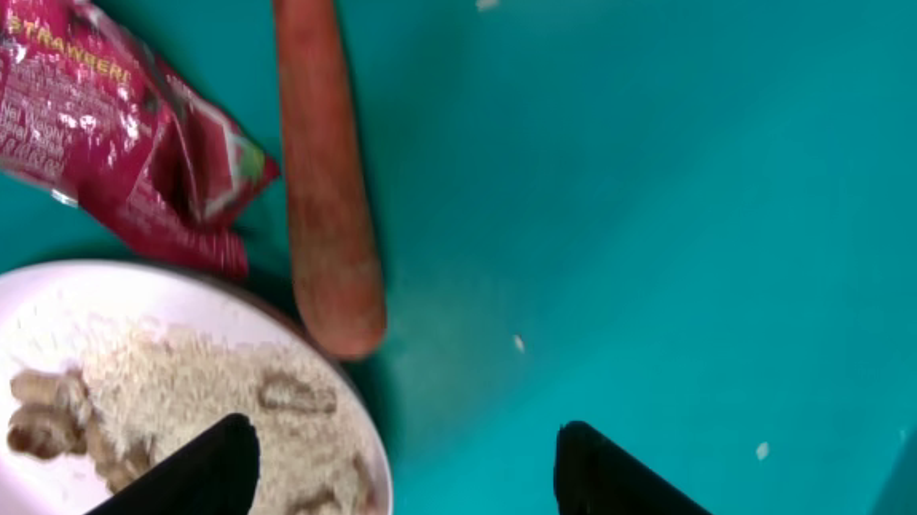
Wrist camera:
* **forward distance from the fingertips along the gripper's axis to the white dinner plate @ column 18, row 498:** 0.08 m
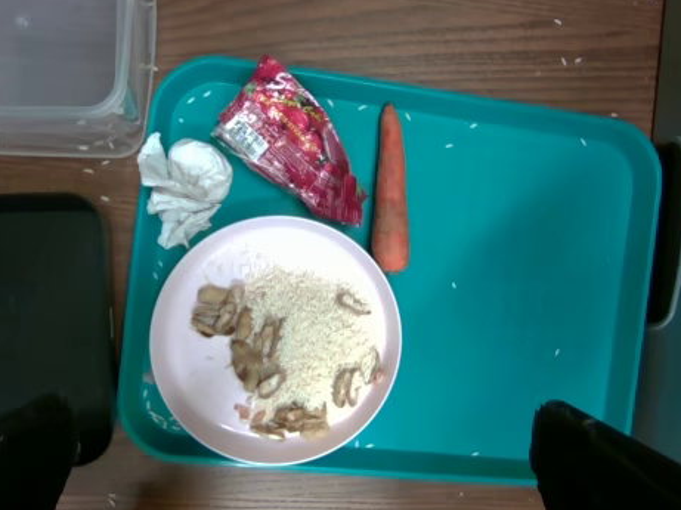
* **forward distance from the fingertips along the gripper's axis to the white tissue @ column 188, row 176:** 0.25 m
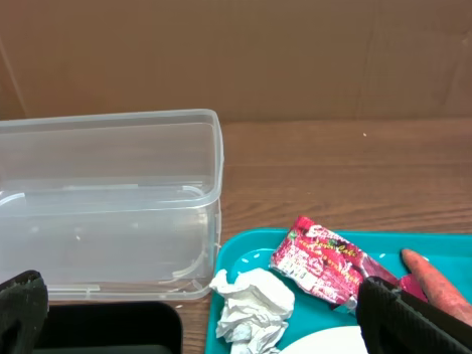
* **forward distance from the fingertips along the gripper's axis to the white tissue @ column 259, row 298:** 0.11 m
